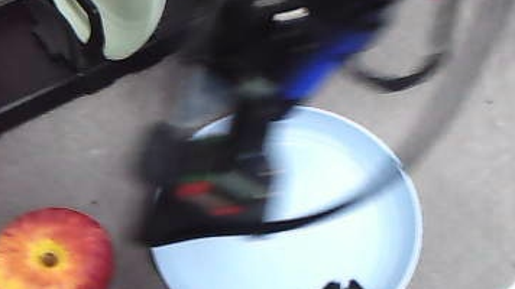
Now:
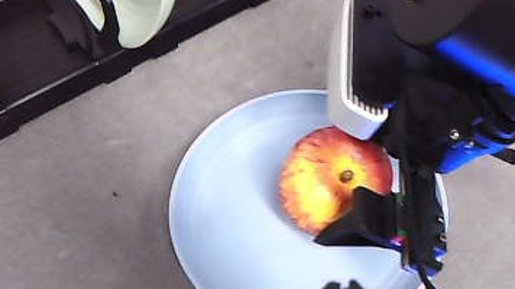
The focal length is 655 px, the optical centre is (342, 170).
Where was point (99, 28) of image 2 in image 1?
[84, 39]
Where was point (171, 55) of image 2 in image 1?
[154, 69]
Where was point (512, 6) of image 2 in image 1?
moved
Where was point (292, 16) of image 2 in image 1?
hidden
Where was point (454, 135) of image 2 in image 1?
moved
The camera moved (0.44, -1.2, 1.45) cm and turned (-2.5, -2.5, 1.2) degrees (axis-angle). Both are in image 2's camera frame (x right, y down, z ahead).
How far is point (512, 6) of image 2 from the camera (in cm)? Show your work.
Same point in image 1: it moved, so can't triangulate
Depth ~ 28.4 cm
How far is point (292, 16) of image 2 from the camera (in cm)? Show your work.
Same point in image 1: hidden, so can't triangulate
Depth ~ 58.0 cm
